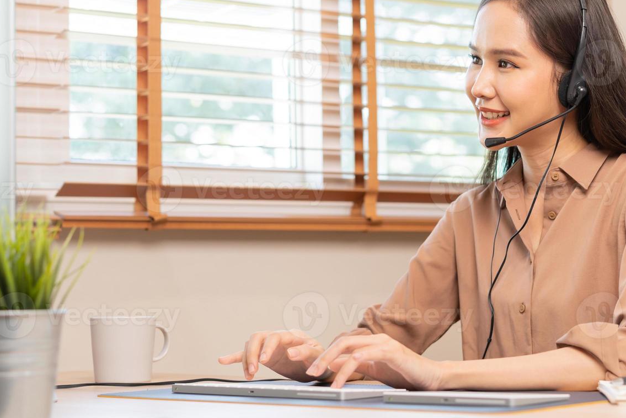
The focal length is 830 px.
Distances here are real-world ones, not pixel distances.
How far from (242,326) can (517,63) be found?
1.07m

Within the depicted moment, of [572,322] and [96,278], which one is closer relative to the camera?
[572,322]

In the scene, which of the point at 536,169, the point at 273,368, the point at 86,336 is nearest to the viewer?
the point at 273,368

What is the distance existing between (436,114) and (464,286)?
1054mm

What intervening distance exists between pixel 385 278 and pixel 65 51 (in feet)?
3.48

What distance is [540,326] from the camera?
1405 millimetres

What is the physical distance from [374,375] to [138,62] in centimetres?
124

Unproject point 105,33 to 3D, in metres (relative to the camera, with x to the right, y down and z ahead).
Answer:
(-0.52, -0.44, 2.10)

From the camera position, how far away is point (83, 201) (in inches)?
79.3

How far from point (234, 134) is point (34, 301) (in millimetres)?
1595

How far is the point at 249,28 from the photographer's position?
228cm

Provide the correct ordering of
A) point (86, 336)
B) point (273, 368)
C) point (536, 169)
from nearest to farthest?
point (273, 368), point (536, 169), point (86, 336)

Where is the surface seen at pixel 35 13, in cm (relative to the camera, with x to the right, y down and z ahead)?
(-67, -47, 201)

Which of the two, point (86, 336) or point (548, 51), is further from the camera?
point (86, 336)

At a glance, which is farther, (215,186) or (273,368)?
(215,186)

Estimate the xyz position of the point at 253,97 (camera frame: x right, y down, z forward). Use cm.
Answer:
(-16, -30, 227)

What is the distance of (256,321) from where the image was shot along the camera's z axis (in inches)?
86.5

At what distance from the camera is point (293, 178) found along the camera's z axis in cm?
232

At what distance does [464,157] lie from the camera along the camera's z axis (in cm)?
254

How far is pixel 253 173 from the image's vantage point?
226 centimetres

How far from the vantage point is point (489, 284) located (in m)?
1.51

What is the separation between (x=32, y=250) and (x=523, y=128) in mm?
1016

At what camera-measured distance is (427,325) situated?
1.56 metres
